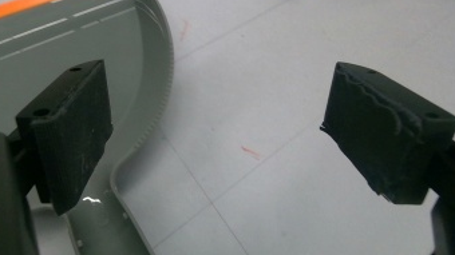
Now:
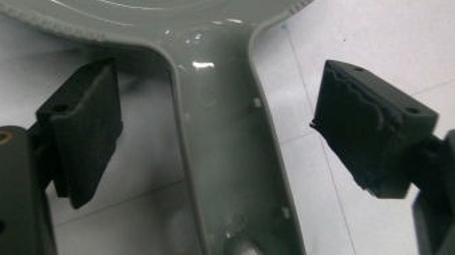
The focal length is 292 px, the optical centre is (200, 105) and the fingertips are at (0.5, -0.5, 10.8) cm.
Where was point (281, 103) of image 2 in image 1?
[177, 194]
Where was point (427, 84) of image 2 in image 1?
[282, 141]
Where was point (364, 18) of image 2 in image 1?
[223, 107]
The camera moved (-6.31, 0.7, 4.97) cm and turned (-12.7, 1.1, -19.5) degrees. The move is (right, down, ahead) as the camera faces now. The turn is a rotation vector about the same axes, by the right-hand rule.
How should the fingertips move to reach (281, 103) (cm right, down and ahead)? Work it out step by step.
Same point in image 1: (177, 194)
Lens distortion: small
Corrected for the turn = (177, 194) rotated by (12.7, -1.1, 19.5) degrees = (156, 115)
Disparity in x = 156 − 281 = -125 px
Pixels from centre = 156 − 200 = -44 px
Depth = (focal length × move right − pixels from centre × move ahead) ÷ disparity = (292 × (-6.31) − (-44) × 4.97) ÷ (-125) = (-1842.52 − (-218.68)) ÷ (-125) = -1623.84 ÷ (-125) = 13.0 cm
Right of the camera = (x − centre x) × depth ÷ focal length = (281 − 200) × 13.0 ÷ 292 = 3.6 cm
Down from the camera = (y − centre y) × depth ÷ focal length = (103 − 105) × 13.0 ÷ 292 = -0.1 cm
From the fingertips = (right, down, depth) − fingertips = (3.6, -0.1, 13.0) − (0.5, -0.5, 10.8) = (3.1, 0.4, 2.2) cm
Would the fingertips close on that exact spot? no
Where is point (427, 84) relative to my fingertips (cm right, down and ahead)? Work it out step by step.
Same point in image 1: (282, 141)
Lens distortion: small
Corrected for the turn = (282, 141) rotated by (12.7, -1.1, 19.5) degrees = (270, 101)
Disparity in x = 270 − 427 = -157 px
Pixels from centre = 270 − 200 = 70 px
Depth = (focal length × move right − pixels from centre × move ahead) ÷ disparity = (292 × (-6.31) − 70 × 4.97) ÷ (-157) = (-1842.52 − 347.9) ÷ (-157) = -2190.42 ÷ (-157) = 14.0 cm
Right of the camera = (x − centre x) × depth ÷ focal length = (427 − 200) × 14.0 ÷ 292 = 10.9 cm
Down from the camera = (y − centre y) × depth ÷ focal length = (84 − 105) × 14.0 ÷ 292 = -1.0 cm
From the fingertips = (right, down, depth) − fingertips = (10.9, -1.0, 14.0) − (0.5, -0.5, 10.8) = (10.4, -0.5, 3.2) cm
Would the fingertips close on that exact spot? no
